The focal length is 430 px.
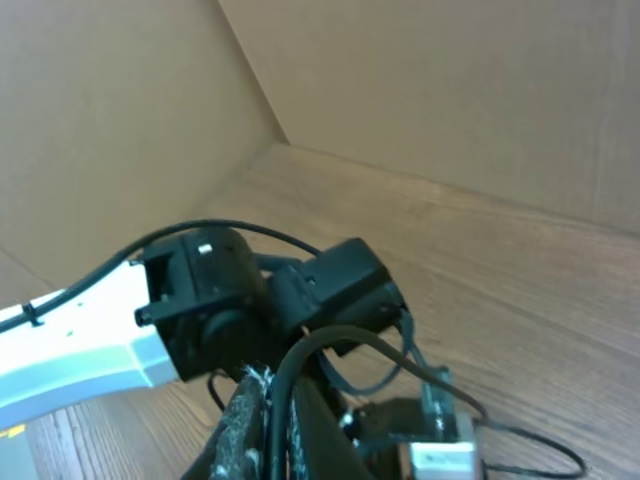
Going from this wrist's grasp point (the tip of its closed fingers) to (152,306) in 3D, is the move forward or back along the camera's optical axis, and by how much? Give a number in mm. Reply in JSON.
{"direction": "forward", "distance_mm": 129}

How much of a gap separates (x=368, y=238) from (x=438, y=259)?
134 mm

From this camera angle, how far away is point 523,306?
1.895ft

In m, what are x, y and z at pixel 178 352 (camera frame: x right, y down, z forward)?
(-0.076, 0.060, 0.227)

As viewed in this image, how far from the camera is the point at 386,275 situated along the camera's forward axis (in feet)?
0.918

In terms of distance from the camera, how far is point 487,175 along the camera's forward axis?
26.95 inches

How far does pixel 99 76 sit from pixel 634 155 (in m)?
0.843

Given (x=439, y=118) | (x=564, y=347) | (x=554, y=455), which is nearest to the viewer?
(x=554, y=455)

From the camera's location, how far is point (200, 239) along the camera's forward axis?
0.873ft

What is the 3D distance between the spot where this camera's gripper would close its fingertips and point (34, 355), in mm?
184

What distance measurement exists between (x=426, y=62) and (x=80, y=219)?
27.76 inches

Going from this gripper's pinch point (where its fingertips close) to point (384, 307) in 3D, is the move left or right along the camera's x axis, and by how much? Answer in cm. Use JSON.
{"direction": "right", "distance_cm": 4.8}

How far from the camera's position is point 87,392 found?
0.229 m

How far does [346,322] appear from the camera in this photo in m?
0.280

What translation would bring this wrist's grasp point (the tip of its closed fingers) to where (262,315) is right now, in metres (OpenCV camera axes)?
(-0.025, 0.008, 0.146)

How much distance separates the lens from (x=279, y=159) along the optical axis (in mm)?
1056

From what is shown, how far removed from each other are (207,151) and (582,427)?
0.856m

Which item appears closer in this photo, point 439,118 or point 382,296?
point 382,296

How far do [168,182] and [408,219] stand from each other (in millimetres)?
539

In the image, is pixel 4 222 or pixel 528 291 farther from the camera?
pixel 4 222

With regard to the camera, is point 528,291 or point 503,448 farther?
point 528,291

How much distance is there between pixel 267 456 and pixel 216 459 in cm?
1.8

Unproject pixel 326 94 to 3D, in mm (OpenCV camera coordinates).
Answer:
(10, -276, 817)

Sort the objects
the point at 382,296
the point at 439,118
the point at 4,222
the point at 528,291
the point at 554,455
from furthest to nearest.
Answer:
1. the point at 4,222
2. the point at 439,118
3. the point at 528,291
4. the point at 554,455
5. the point at 382,296

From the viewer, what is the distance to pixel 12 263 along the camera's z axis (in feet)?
2.557

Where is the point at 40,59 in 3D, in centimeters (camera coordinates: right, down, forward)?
(-48.4, -31.3, 70.8)

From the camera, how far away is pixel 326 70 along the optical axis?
0.770m
